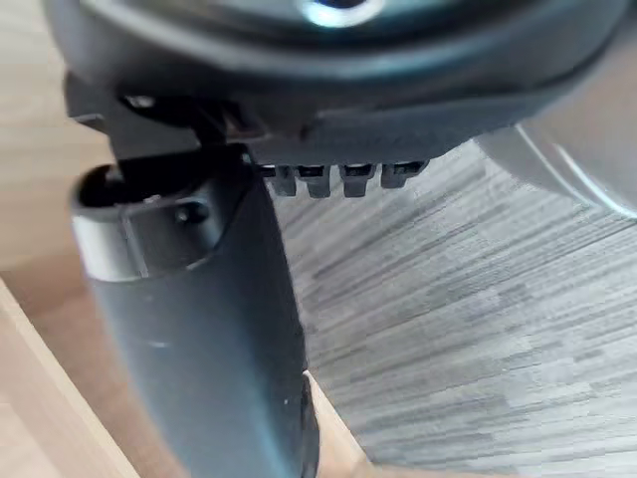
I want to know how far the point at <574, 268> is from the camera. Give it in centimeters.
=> 51.5
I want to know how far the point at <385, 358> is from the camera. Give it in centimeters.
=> 74.2
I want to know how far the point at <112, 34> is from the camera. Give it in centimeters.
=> 3.9
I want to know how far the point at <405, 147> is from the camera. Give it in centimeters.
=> 6.9
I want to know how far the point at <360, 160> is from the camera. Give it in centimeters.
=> 7.8
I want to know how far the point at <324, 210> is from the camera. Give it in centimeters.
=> 69.3
